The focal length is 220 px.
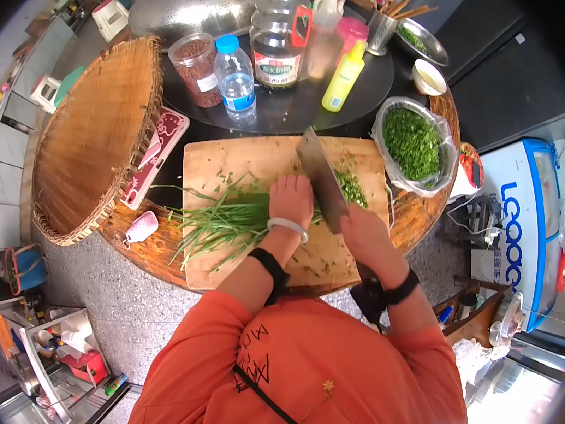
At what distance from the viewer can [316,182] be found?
40.7cm

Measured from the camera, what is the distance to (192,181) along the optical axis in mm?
420

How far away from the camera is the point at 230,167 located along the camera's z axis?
424 mm

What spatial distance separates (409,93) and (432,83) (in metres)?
0.134

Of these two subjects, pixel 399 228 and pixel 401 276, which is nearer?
pixel 401 276

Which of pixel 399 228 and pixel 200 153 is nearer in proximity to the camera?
pixel 200 153

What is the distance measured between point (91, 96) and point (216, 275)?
69.7 centimetres

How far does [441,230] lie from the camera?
133.7cm

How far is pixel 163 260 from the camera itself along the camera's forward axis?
1.385 feet

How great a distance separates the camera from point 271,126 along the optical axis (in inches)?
23.56

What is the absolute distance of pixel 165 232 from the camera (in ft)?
1.376

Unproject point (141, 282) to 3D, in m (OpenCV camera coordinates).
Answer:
(-0.912, 0.445, 1.141)

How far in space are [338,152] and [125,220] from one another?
20.29 inches

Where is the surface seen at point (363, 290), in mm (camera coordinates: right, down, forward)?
(120, 113, 289)

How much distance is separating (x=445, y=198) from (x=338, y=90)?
1.412ft

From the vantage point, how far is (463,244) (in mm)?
1328

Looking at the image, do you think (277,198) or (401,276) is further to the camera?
(277,198)

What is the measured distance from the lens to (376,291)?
0.911ft

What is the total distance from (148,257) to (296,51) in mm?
546

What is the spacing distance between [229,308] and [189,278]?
194 millimetres

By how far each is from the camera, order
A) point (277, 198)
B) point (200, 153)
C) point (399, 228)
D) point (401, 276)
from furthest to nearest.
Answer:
point (399, 228), point (200, 153), point (277, 198), point (401, 276)

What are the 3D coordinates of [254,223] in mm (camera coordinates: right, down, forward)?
(-54, 22, 416)

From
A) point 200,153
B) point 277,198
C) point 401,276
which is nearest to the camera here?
point 401,276
